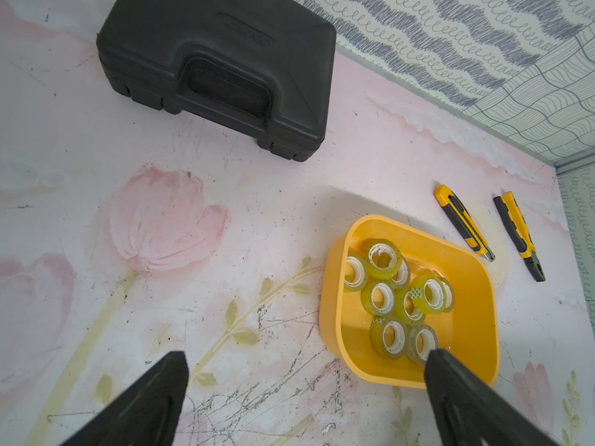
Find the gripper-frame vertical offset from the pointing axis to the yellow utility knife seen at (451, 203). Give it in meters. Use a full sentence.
The TCP, moving up or down in the gripper frame to center on the yellow utility knife seen at (451, 203), needs to go 0.083 meters down.

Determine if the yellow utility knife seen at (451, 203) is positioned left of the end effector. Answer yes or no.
no

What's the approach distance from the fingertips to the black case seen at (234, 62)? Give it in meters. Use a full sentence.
In the pointing direction, the distance still to close between the jaws and the black case seen at (234, 62) is 0.251 meters.

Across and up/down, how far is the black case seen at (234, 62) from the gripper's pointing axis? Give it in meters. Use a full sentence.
The sideways and vertical offset from the gripper's axis to the black case seen at (234, 62) is 0.077 meters left and 0.107 meters up.

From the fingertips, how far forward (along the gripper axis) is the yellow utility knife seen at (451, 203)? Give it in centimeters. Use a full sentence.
Depth-wise, along the approach, the yellow utility knife seen at (451, 203) lies in front of the fingers by 33.6 centimeters.

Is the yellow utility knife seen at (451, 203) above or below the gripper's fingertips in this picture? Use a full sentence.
In the picture, the yellow utility knife seen at (451, 203) is above the gripper's fingertips.

